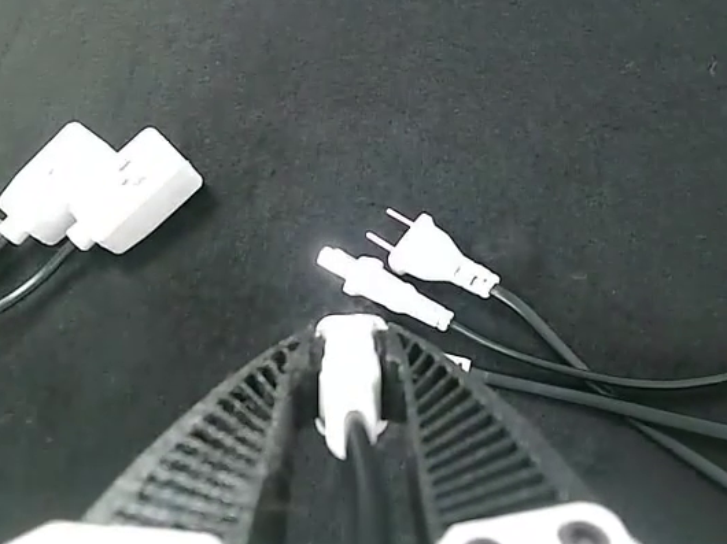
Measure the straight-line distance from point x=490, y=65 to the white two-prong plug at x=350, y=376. Approximately 0.17 meters.
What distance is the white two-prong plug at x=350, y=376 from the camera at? Approximately 0.12 meters.
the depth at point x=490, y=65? Approximately 0.24 meters.
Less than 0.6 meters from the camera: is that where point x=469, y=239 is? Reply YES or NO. YES.
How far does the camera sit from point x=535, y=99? Approximately 0.24 meters.
